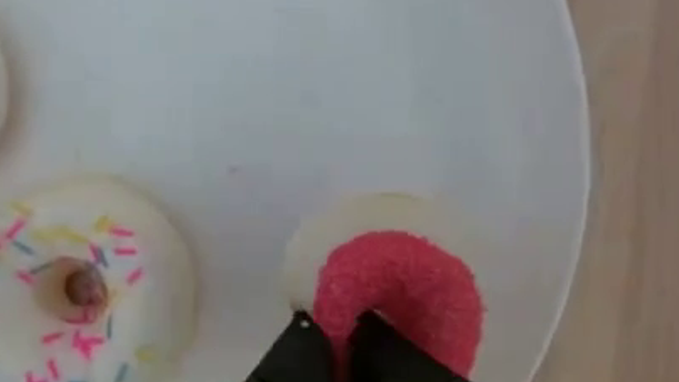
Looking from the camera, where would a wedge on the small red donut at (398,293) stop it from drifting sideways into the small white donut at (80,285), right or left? left
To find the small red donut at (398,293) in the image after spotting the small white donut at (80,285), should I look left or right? right
